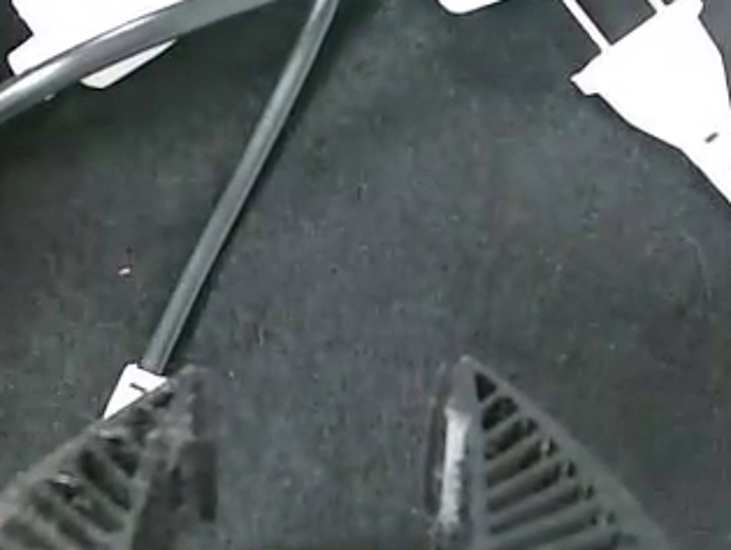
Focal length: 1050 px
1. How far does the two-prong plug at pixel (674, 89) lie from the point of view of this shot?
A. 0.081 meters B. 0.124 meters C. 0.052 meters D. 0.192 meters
D
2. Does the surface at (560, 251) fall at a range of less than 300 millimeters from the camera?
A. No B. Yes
B
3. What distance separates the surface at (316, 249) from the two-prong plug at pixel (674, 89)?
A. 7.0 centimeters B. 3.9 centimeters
A
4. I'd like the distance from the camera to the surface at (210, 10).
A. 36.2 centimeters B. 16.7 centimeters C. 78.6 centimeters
B
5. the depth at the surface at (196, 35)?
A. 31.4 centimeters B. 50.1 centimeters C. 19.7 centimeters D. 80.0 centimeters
C
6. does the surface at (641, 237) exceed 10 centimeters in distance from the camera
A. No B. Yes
B
